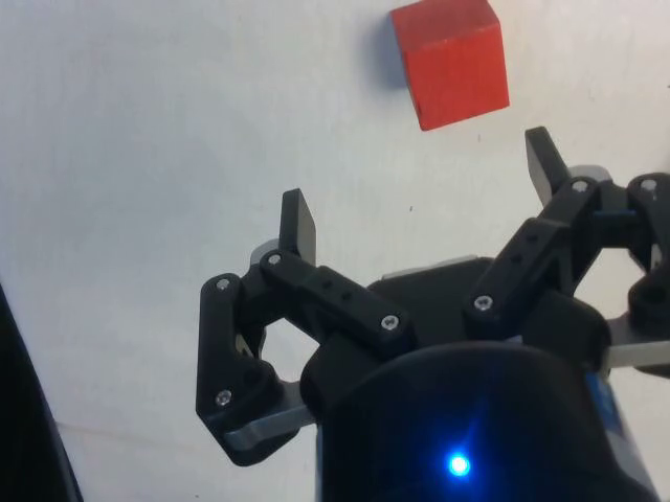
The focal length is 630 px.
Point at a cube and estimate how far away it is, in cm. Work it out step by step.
Position in the image: (449, 61)
Edges: (405, 70), (502, 46)
Apparent size = √((502 − 405)² + (70 − 46)²) = 100 px
Real size ≈ 4.9 cm
Depth = focal length × real size ÷ apparent size = 630 × 4.9 ÷ 100 = 30.9 cm
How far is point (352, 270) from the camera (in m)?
0.493
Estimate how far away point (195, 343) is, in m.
0.540
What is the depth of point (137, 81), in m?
0.373
